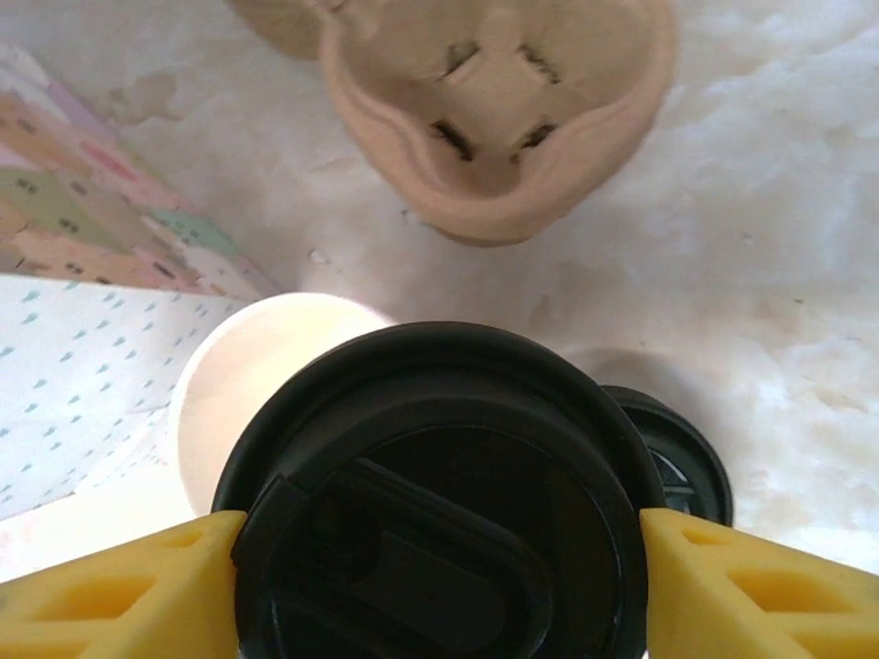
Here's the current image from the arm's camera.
- Trading the positions of the round black lid at (437, 508) and the cup at (261, 364), which of them, the cup at (261, 364) or the round black lid at (437, 508), moves to the right?
- the cup
- If this shot were displayed unmirrored, unlike a selfie preview, is the round black lid at (437, 508) on the right or left of the cup at (261, 364)?
- right
